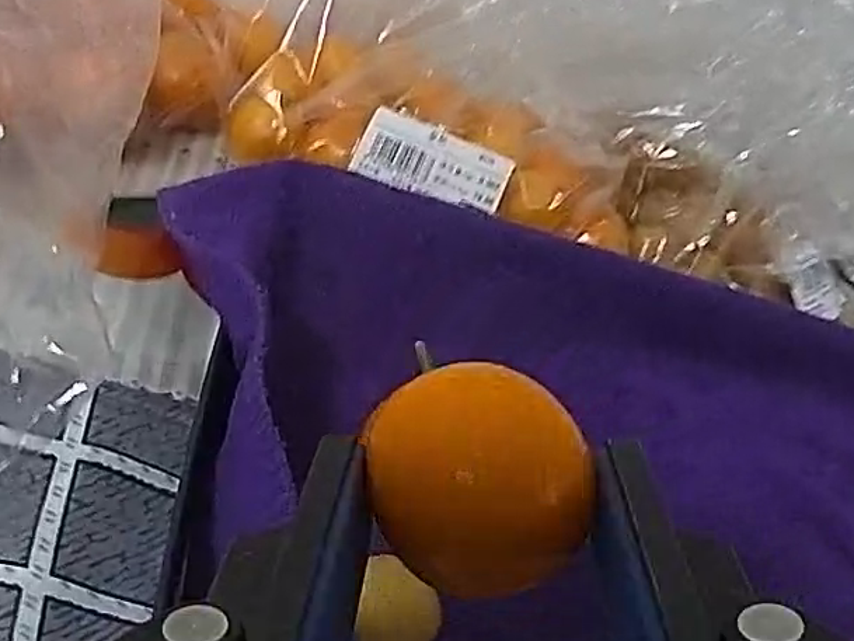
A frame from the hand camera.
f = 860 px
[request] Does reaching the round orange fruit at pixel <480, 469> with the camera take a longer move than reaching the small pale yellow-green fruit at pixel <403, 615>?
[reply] No
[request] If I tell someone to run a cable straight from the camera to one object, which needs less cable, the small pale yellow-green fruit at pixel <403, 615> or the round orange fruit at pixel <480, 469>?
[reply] The round orange fruit
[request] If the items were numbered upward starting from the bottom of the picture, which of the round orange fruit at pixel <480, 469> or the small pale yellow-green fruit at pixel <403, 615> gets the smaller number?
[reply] The small pale yellow-green fruit
